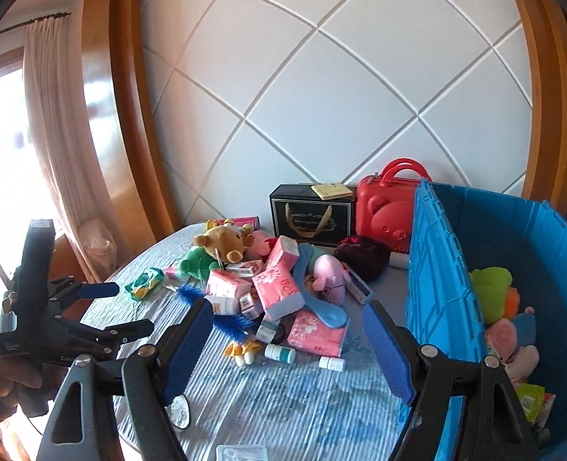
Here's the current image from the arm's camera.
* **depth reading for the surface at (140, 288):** 676 millimeters
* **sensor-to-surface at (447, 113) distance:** 565 millimeters
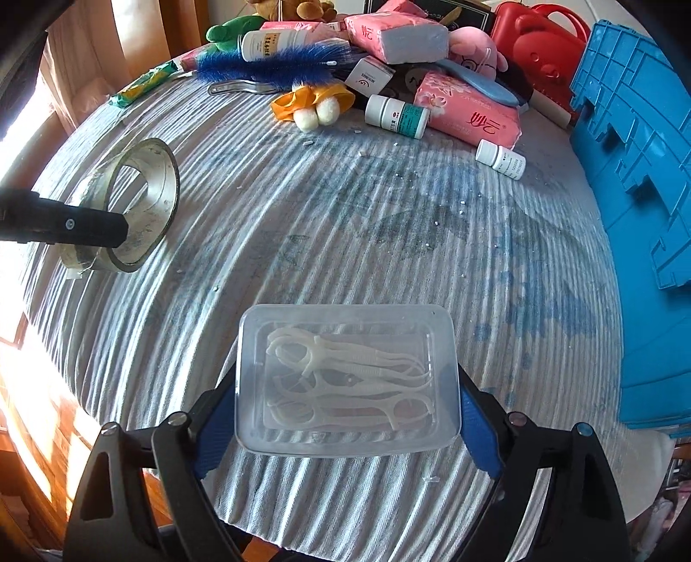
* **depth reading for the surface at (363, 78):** 201 millimeters
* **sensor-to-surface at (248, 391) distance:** 90 millimeters
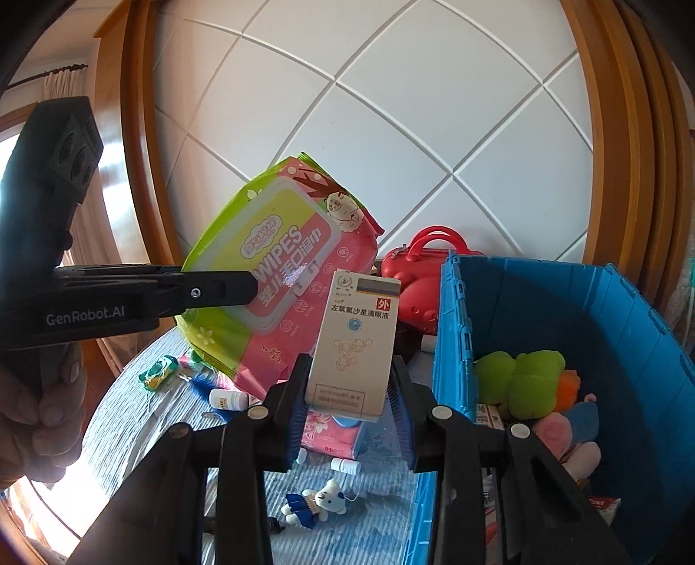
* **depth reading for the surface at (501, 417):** 424 millimeters
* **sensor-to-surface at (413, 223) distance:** 737 millimeters
